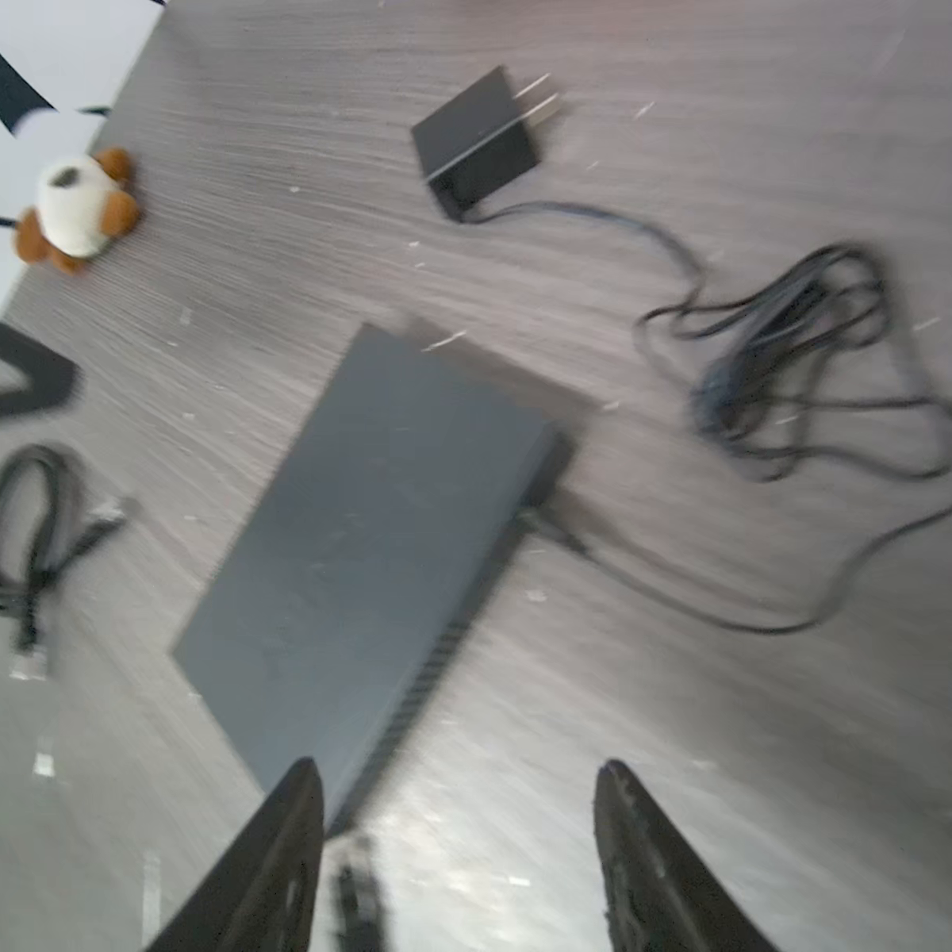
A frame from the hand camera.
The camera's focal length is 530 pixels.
The horizontal direction the plug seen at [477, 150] must move in the image to reach the small plush dog is left.
The plug, compared to the thin black power lead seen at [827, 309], appears on the left side in the image.
The answer for where the plug is vertically in the image relative to the thin black power lead is up.
